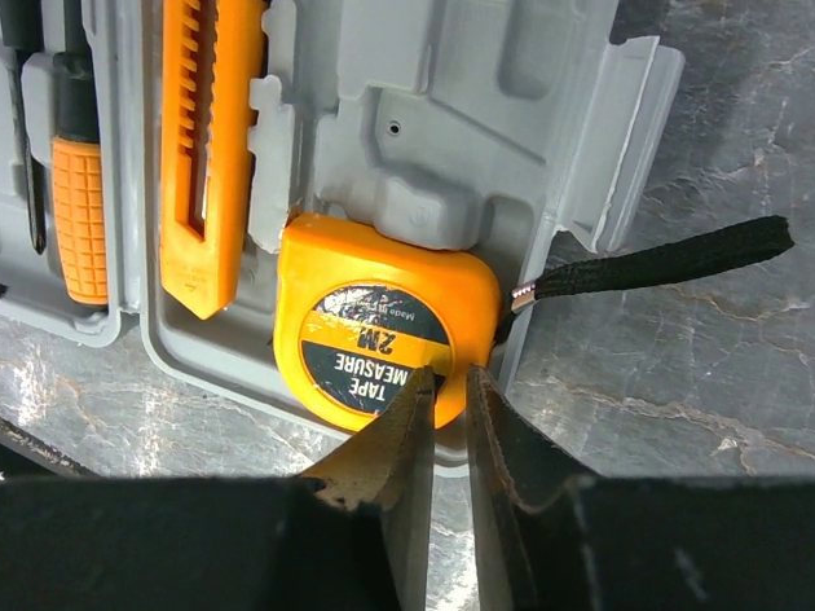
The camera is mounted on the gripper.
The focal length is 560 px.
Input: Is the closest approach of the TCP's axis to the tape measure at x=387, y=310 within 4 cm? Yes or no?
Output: yes
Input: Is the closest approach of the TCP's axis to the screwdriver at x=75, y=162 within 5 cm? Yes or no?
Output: no
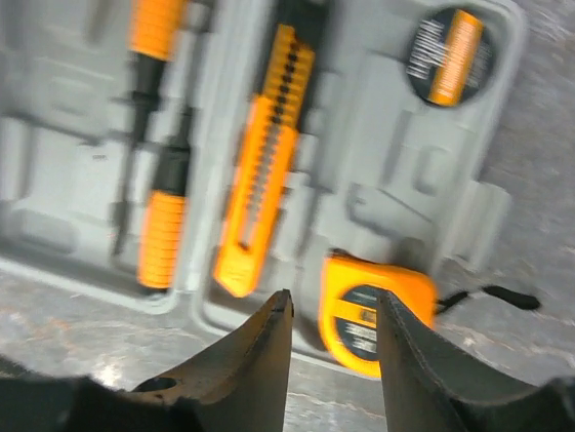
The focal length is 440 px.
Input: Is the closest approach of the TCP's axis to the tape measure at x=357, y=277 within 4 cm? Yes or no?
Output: no
